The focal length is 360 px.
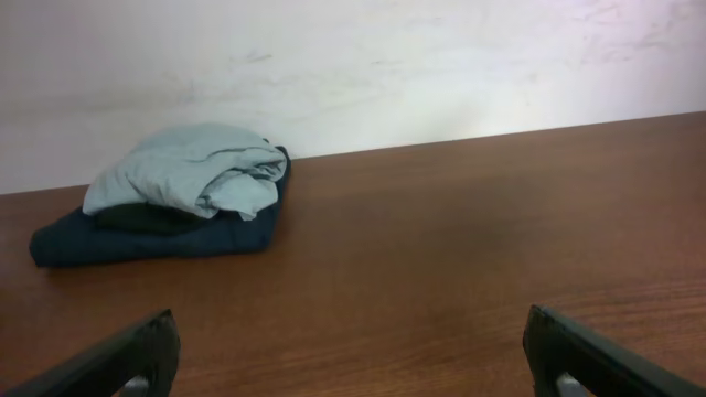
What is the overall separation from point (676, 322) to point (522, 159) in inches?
12.62

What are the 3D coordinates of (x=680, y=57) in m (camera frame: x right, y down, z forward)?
(0.578, -0.250, 0.629)

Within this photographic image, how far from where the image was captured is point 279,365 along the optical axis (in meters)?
0.274

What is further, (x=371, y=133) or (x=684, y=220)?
(x=371, y=133)

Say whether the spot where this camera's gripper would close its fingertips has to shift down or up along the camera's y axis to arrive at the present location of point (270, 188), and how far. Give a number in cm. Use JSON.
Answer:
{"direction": "up", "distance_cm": 4.6}

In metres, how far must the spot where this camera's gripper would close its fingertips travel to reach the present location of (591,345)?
0.054

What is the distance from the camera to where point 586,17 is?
577 millimetres

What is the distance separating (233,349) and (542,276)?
28.7 cm

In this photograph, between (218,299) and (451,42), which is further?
(451,42)

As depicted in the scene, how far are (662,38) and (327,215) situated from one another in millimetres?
654

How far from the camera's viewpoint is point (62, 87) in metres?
0.536

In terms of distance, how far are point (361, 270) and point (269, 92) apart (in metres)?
0.353

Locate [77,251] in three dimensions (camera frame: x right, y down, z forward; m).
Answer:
(-0.296, 0.057, 0.380)

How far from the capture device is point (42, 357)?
29.6 cm

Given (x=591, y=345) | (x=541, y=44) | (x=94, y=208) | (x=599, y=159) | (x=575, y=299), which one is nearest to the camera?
(x=591, y=345)

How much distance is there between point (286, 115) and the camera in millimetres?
595

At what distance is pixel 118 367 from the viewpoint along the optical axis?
0.234 feet

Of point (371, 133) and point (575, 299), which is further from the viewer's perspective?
point (371, 133)

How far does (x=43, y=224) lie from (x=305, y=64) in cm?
43.6

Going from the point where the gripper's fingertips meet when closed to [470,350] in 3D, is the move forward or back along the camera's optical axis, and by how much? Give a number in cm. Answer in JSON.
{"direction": "forward", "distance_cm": 18.0}

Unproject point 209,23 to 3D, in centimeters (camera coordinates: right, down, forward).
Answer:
(-21.2, -25.7, 52.0)

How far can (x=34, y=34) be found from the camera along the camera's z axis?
0.502 meters

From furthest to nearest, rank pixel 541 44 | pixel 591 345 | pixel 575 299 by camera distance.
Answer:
1. pixel 541 44
2. pixel 575 299
3. pixel 591 345

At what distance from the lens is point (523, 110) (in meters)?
0.640

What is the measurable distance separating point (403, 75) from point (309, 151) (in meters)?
0.203

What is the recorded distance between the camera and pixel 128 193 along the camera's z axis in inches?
15.08

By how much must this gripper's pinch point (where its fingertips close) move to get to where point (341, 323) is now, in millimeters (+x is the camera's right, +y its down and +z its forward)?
(-10, 73, 211)
